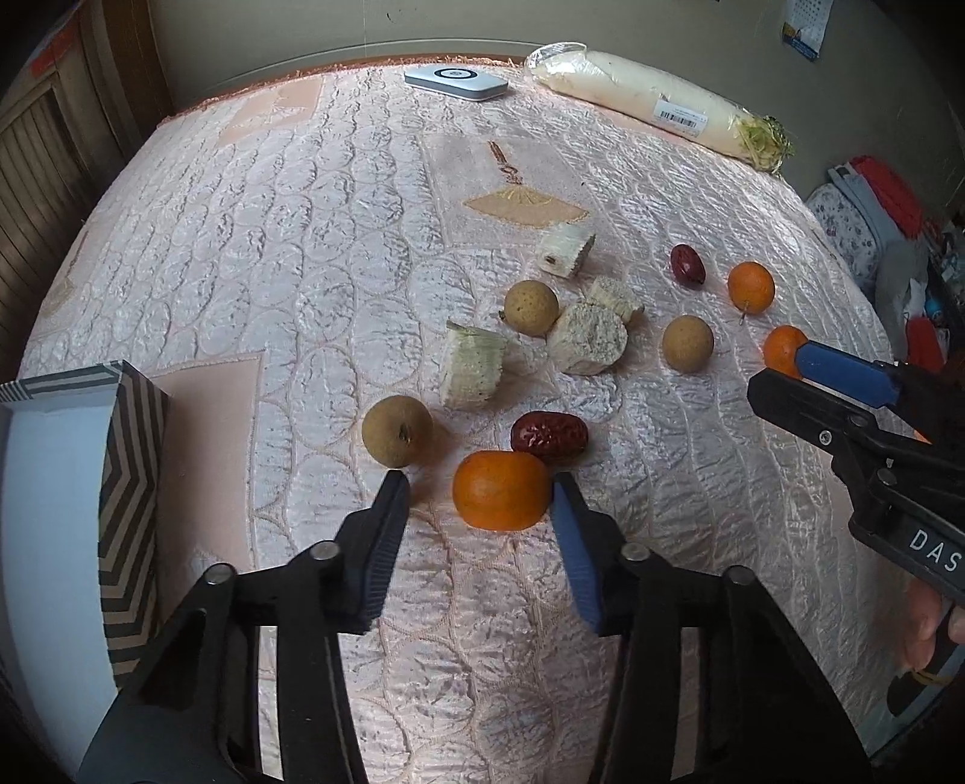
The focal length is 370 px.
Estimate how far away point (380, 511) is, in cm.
9.5
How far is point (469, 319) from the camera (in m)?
0.164
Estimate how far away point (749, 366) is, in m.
0.173
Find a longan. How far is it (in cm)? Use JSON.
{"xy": [397, 432], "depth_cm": 11.8}
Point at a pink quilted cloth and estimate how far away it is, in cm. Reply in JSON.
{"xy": [272, 242], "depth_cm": 17.5}
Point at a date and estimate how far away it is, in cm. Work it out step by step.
Location: (549, 436)
Endpoints: (510, 432), (588, 445)
Size in pixels = √((588 − 510)² + (445 − 432)²) = 79 px
Physical size ≈ 2.9 cm
Distance from the camera = focal length × physical size / size in pixels = 370 × 2.9 / 79 = 13.6 cm
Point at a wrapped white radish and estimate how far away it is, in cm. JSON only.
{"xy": [652, 103], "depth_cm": 25.9}
